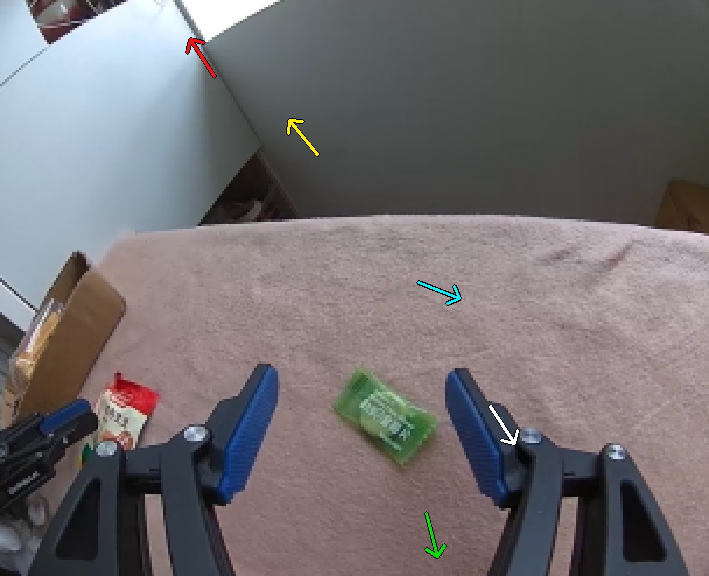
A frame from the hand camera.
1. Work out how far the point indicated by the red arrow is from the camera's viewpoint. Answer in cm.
48.0 cm
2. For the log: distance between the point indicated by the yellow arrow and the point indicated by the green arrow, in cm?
76.7 cm
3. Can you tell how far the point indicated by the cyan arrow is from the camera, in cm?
15.6 cm
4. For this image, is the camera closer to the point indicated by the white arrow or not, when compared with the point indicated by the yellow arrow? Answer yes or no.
yes
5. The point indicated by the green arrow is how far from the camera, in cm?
9.0 cm
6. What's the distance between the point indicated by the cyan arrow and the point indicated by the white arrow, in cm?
9.3 cm
